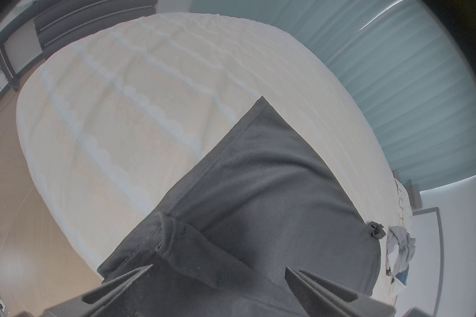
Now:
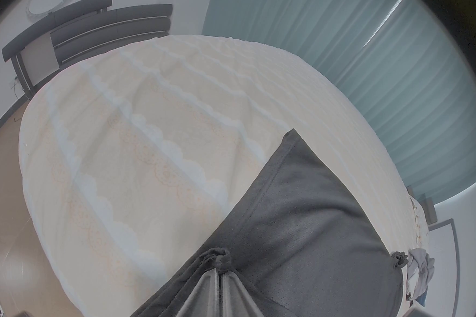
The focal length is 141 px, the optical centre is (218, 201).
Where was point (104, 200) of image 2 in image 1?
[103, 151]
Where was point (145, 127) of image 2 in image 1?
[135, 95]
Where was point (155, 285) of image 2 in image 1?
[142, 212]
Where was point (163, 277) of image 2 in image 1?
[148, 205]
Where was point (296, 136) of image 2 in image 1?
[264, 102]
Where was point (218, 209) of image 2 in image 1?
[192, 155]
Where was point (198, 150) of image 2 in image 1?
[178, 112]
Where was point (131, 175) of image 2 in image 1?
[124, 132]
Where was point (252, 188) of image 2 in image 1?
[222, 141]
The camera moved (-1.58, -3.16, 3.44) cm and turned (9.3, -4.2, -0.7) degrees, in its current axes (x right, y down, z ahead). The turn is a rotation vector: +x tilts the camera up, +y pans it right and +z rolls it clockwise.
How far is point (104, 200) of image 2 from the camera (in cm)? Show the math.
Match in image 1: (103, 151)
Lens distortion: too large to triangulate
Depth ≈ 9.3 cm
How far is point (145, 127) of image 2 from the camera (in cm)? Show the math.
Match in image 1: (135, 95)
Lens distortion: too large to triangulate
Depth ≈ 12.3 cm
